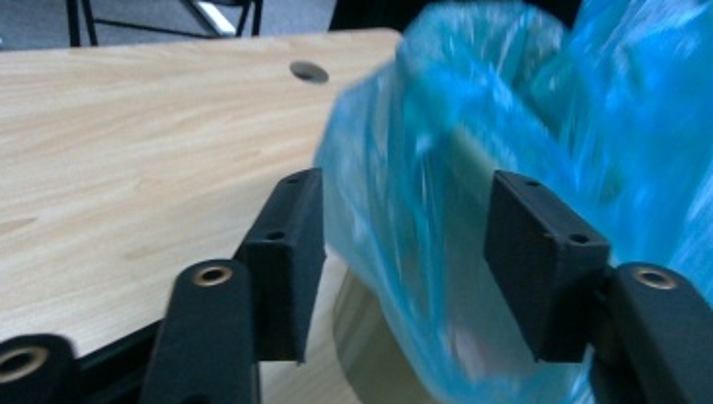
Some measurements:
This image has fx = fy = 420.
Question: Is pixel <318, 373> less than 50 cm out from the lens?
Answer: yep

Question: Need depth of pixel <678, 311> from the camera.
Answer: about 6.0 cm

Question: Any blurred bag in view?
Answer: yep

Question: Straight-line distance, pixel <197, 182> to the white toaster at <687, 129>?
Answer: white toaster not found

